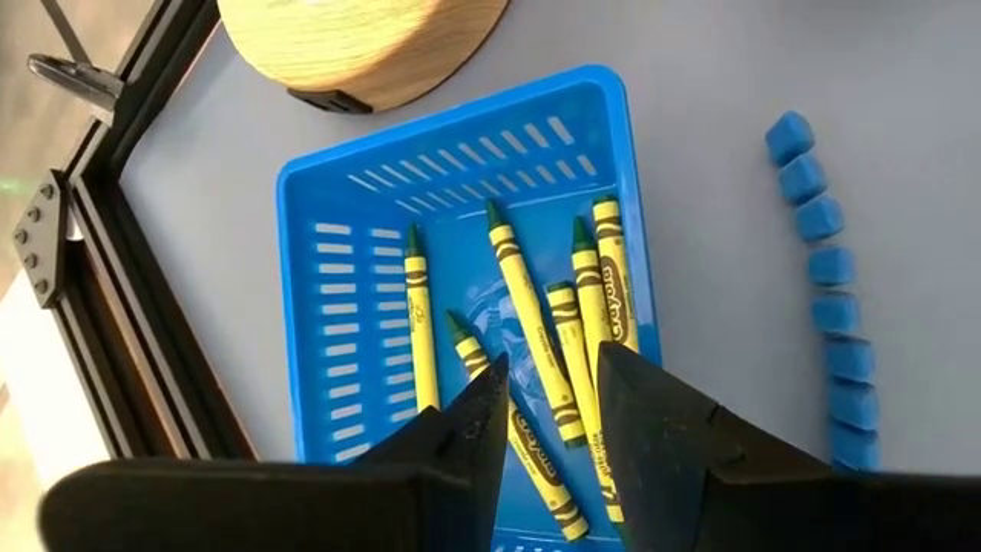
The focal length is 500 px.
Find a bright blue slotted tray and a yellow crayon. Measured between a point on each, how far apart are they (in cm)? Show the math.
Bright blue slotted tray: pixel (529, 147), depth ≈ 14.7 cm
Yellow crayon: pixel (560, 397), depth ≈ 17.0 cm
Offset in the image plane ≈ 8.0 cm
Depth offset = 17.0 - 14.7 = 2.3 cm
Total distance = sqrt(offset in the image plane^2 + depth offset^2) = sqrt(8.0^2 + 2.3^2) = 8.3 cm
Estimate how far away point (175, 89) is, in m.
0.279
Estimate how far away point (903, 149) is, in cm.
13.6
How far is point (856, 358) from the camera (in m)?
0.127
